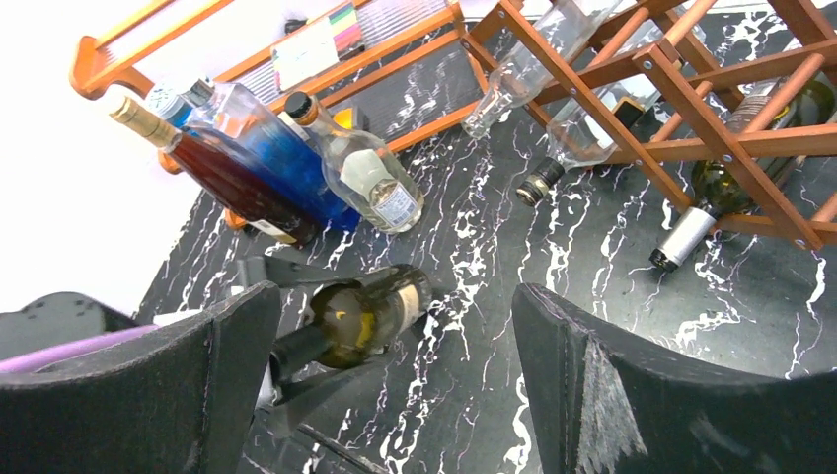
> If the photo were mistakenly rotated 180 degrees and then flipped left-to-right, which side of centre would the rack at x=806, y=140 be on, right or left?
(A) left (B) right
(B) right
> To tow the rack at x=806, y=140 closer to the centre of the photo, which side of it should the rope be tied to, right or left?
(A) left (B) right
(A) left
